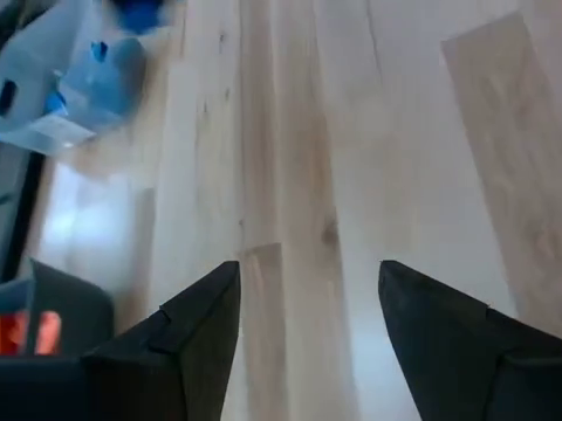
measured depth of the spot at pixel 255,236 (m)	0.28
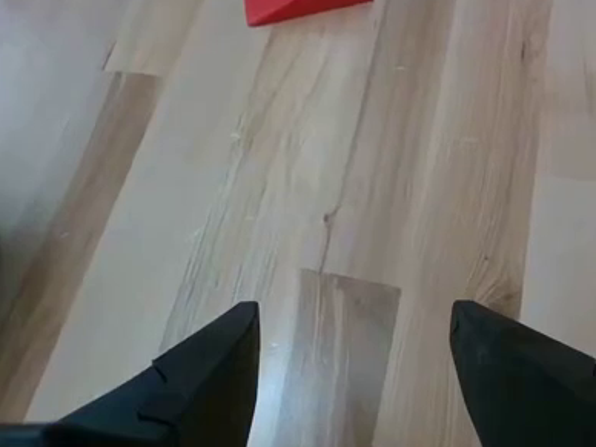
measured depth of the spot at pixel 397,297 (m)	0.19
